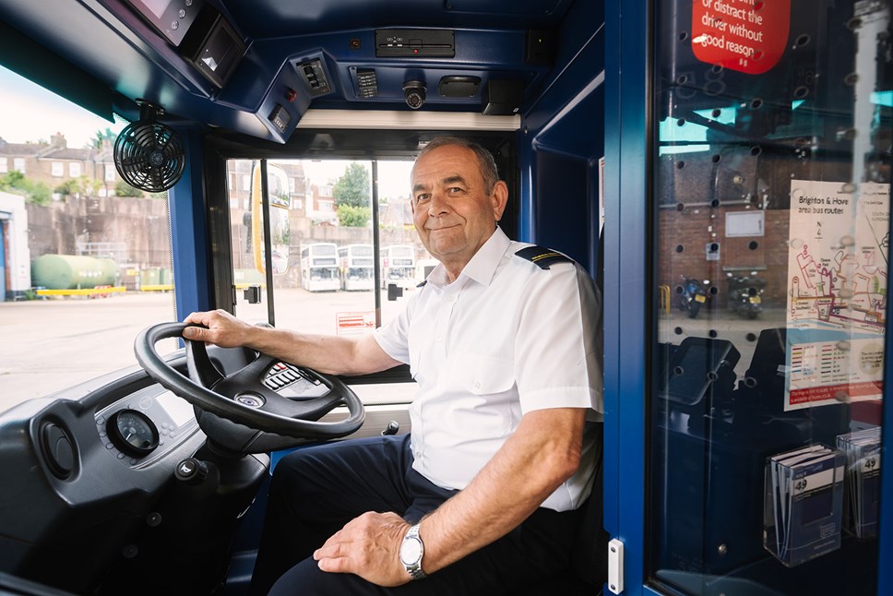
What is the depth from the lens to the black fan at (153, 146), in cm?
189.6
